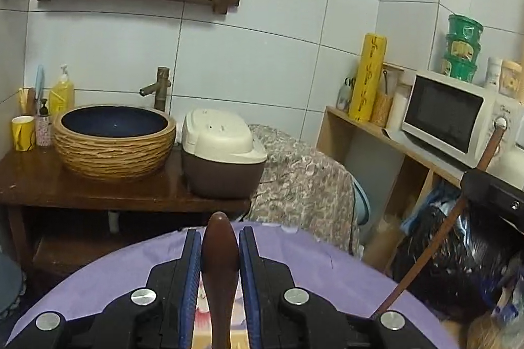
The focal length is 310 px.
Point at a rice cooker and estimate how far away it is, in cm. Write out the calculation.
Position in the image: (223, 159)
Edge pixels: (182, 153), (266, 153)
Size in pixels = 266 − 182 = 84 px
Actual size ≈ 22.3 cm
Distance = focal length × actual size / size in pixels = 310 × 22.3 / 84 = 82.3 cm
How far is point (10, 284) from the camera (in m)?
0.687
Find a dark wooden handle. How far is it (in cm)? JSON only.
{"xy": [220, 251], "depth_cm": 10.7}
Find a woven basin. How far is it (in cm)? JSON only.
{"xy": [107, 143], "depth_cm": 74.6}
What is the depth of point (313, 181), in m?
0.893
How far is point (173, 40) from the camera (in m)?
1.090
